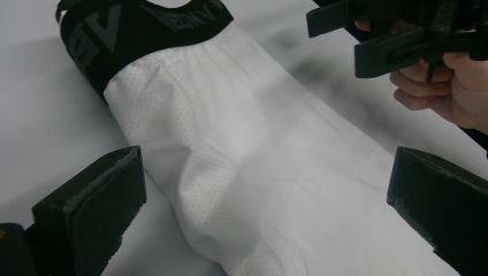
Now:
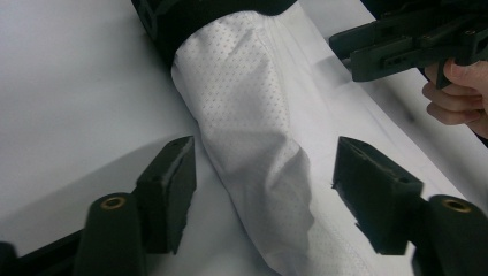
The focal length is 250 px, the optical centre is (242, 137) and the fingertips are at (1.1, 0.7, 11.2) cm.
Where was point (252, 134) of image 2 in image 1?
[168, 149]
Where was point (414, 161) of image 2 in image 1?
[364, 146]
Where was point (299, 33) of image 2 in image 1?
[235, 49]
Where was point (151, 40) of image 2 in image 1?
[89, 84]
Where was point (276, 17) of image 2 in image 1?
[207, 42]
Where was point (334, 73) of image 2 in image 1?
[272, 77]
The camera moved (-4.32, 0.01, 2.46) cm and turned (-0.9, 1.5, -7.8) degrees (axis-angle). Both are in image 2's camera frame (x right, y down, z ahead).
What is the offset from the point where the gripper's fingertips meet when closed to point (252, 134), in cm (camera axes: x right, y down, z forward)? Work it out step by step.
Same point in image 1: (168, 149)
Lens distortion: small
Corrected for the turn = (168, 149) rotated by (0.9, -1.5, 7.8) degrees = (160, 134)
Disparity in x = 160 - 252 = -92 px
Pixels from centre = 160 - 242 = -82 px
Depth = (focal length × move right - pixels from centre × move ahead) / disparity = (250 × (-4.32) - (-82) × 2.46) / (-92) = (-1080 - (-201.72)) / (-92) = -878.28 / (-92) = 9.5 cm
Right of the camera = (x - centre x) × depth / focal length = (252 - 242) × 9.5 / 250 = 0.4 cm
Down from the camera = (y - centre y) × depth / focal length = (134 - 137) × 9.5 / 250 = -0.1 cm
Offset = (right, down, depth) - fingertips = (0.4, -0.1, 9.5) - (1.1, 0.7, 11.2) = (-0.7, -0.8, -1.7) cm
Between the fingers? maybe
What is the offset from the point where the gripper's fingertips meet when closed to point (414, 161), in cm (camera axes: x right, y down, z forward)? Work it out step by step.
Same point in image 1: (364, 146)
Lens distortion: small
Corrected for the turn = (364, 146) rotated by (0.9, -1.5, 7.8) degrees = (354, 158)
Disparity in x = 354 - 414 = -60 px
Pixels from centre = 354 - 242 = 112 px
Depth = (focal length × move right - pixels from centre × move ahead) / disparity = (250 × (-4.32) - 112 × 2.46) / (-60) = (-1080 - 275.52) / (-60) = -1355.52 / (-60) = 22.6 cm
Right of the camera ≈ 15.7 cm
Down from the camera ≈ 2.2 cm
Offset = (right, down, depth) - fingertips = (15.7, 2.2, 22.6) - (1.1, 0.7, 11.2) = (14.6, 1.5, 11.4) cm
Between the fingers? no
